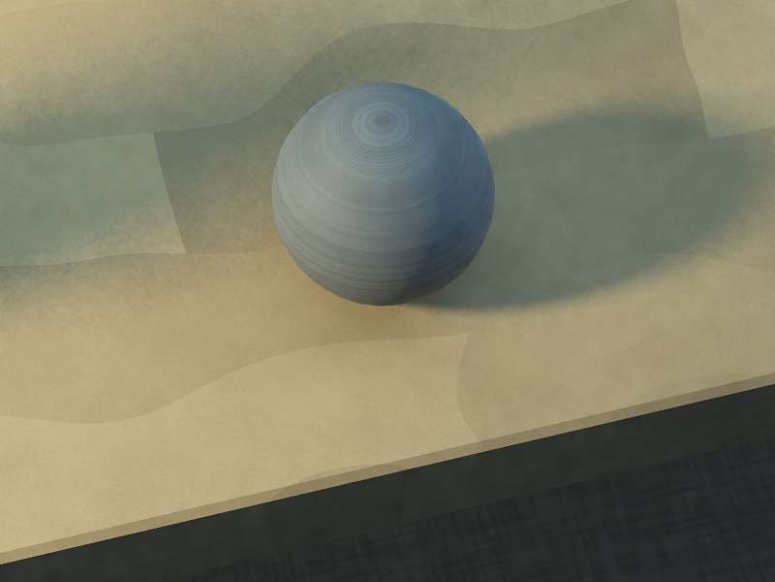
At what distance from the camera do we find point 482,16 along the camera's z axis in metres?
0.650

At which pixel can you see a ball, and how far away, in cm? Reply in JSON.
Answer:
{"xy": [383, 193], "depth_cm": 54.8}

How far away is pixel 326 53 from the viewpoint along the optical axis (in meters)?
0.643

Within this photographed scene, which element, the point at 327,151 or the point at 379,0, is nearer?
the point at 327,151

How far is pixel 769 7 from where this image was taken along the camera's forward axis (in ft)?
2.134

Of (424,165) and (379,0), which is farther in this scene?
(379,0)

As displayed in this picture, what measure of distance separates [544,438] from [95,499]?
0.113 meters

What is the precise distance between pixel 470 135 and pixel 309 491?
0.097 meters

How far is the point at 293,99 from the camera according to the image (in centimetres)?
63.3

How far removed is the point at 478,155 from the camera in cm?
56.3

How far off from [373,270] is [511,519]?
2.783ft

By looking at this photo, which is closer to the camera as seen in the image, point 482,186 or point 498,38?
point 482,186

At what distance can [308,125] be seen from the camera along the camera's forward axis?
56.2 cm

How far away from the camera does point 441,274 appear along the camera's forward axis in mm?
564

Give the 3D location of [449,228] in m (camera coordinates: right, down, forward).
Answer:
(0.015, -0.015, 0.555)

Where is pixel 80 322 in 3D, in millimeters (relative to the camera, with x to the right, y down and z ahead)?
(-80, 8, 590)

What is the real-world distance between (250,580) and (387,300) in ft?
2.694

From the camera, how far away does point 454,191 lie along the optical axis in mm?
554
